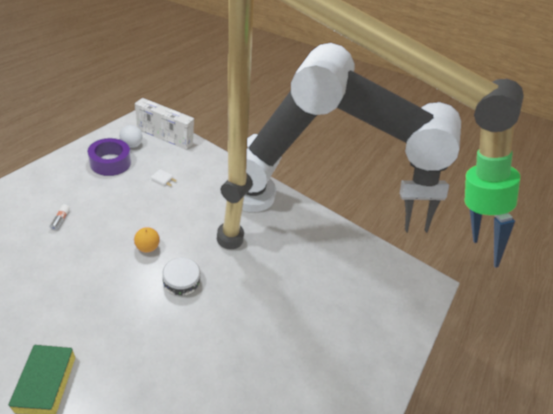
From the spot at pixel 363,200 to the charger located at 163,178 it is 55.1 inches.
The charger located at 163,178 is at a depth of 45.8 inches.
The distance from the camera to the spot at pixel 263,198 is 44.9 inches.
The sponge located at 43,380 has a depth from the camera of 28.4 inches.
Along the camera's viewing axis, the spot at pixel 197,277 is 36.6 inches out.
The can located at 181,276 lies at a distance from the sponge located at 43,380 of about 12.6 inches.
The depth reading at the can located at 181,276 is 36.4 inches.
